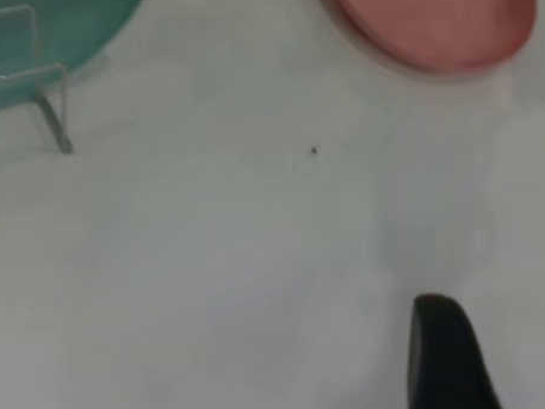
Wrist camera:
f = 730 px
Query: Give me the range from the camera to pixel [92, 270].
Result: 42.8 cm
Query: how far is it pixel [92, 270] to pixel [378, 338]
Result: 18.7 cm
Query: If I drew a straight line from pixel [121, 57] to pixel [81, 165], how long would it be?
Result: 8.4 cm
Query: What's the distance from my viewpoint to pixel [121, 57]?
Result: 48.8 cm
